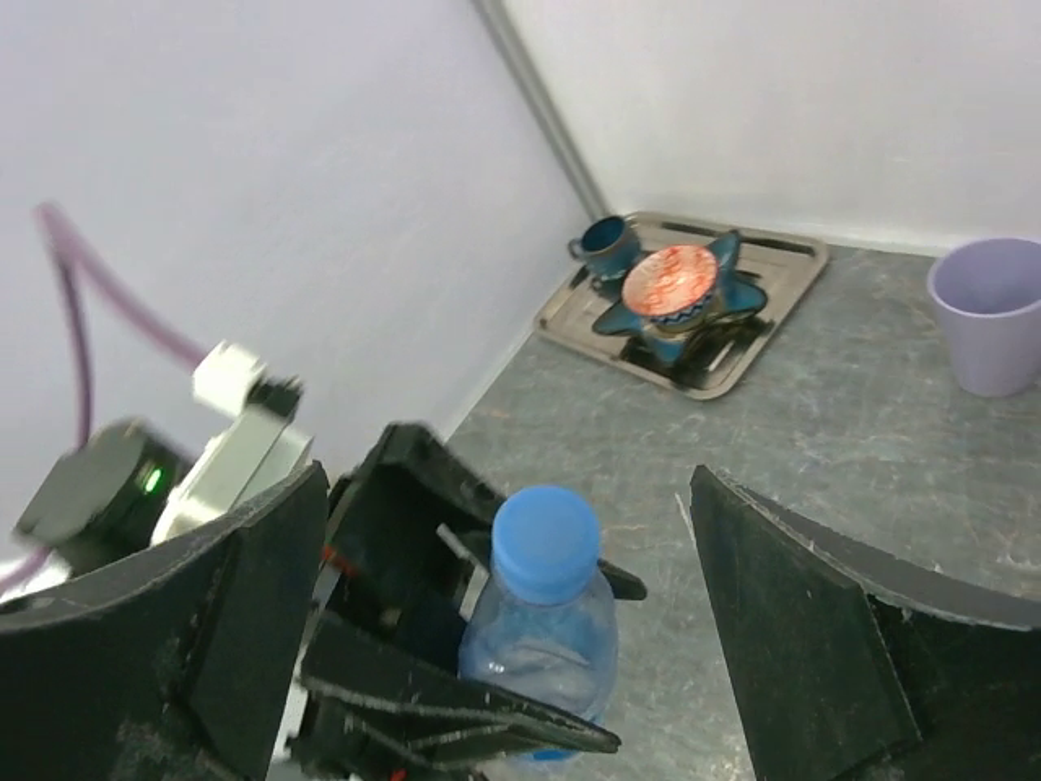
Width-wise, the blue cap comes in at 3 cm.
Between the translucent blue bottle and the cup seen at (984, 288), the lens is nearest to the translucent blue bottle.
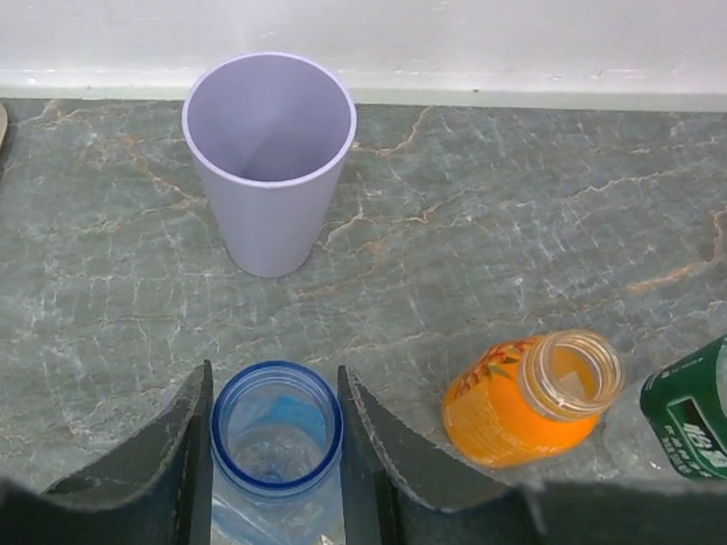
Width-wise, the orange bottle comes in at 6 cm.
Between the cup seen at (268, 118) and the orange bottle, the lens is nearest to the orange bottle.
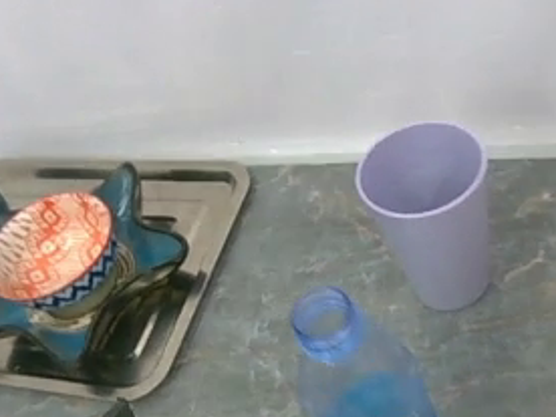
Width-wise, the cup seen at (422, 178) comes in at 8 cm.
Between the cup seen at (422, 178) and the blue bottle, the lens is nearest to the blue bottle.
